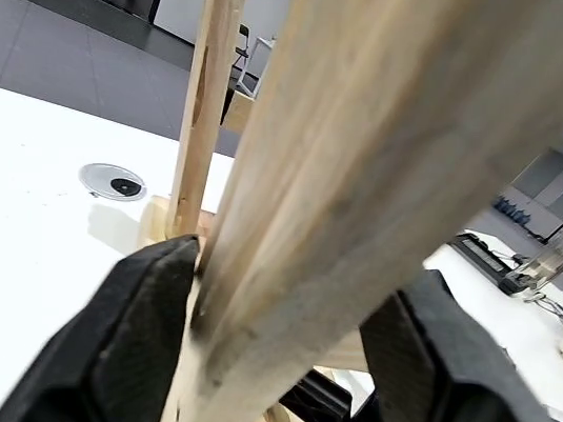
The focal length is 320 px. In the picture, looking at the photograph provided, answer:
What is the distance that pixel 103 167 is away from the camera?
1.095 ft

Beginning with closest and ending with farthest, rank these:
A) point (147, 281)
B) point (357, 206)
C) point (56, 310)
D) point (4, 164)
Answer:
point (357, 206), point (147, 281), point (56, 310), point (4, 164)

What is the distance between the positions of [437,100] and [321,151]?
0.017m

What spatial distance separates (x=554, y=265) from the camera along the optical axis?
785 millimetres

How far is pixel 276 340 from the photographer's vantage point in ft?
0.204

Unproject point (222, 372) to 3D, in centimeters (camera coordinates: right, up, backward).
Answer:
(-1.3, -3.6, -6.9)

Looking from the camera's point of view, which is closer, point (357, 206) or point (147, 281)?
point (357, 206)

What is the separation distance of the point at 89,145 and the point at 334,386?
0.340 meters

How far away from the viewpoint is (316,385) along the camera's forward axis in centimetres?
18.1

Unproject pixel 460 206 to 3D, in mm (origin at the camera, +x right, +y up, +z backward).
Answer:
(27, 1, -48)

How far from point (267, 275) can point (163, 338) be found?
0.119 ft

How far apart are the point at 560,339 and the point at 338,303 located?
89.0cm

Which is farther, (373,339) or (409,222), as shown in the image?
(373,339)

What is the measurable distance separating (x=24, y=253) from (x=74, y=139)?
0.177 meters

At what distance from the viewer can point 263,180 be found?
68 millimetres

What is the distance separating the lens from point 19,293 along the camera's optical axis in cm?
19.1

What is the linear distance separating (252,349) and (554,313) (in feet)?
3.473

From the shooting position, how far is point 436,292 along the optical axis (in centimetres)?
6.9

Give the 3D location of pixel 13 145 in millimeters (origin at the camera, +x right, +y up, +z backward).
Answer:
(-237, 57, -292)

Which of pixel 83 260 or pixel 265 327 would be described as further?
pixel 83 260

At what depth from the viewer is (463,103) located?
0.041 metres

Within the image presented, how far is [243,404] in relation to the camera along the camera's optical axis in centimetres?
8.2

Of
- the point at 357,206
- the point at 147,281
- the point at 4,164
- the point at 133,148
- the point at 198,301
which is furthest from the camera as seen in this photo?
the point at 133,148
